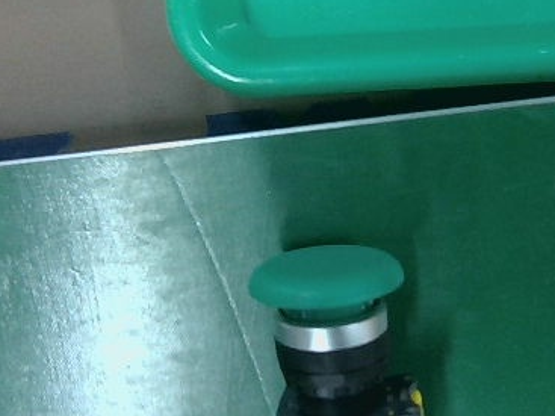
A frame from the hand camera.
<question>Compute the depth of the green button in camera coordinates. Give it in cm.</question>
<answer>17.4 cm, roughly.</answer>
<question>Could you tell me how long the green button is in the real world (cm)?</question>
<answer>About 3.9 cm.</answer>
